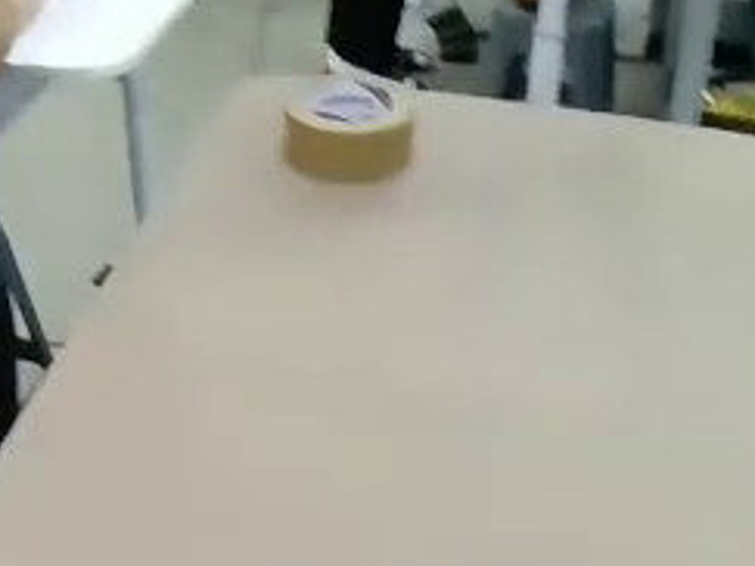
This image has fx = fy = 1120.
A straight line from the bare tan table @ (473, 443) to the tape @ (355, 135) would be 30.9 cm long.
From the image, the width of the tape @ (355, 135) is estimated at 10.4 cm.
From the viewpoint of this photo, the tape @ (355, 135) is 88.0 cm away.
